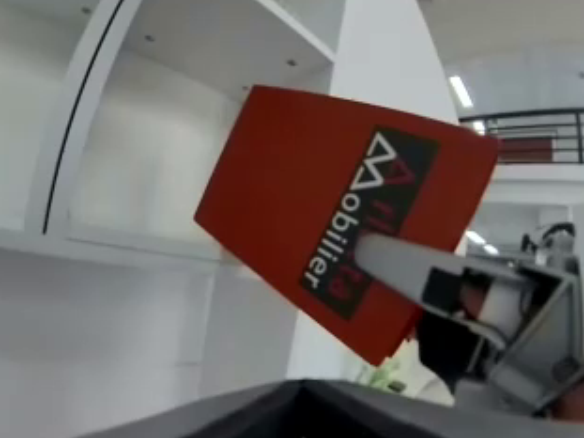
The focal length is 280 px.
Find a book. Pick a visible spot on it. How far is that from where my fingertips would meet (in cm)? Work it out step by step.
Where the fingertips would meet: pixel (306, 369), depth ~ 11.0 cm
Book: pixel (327, 215), depth ~ 20.1 cm
Ahead = object depth - fingertip depth = 20.1 - 11.0 = 9.1 cm
Right of the fingertips ~ 2.1 cm
Down from the fingertips ~ -7.1 cm
Straight-line distance = sqrt(ahead**2 + right**2 + down**2) = sqrt(9.1**2 + 2.1**2 + (-7.1)**2) = 11.7 cm
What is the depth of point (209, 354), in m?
0.510
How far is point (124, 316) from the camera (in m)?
0.433
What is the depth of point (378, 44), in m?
0.830
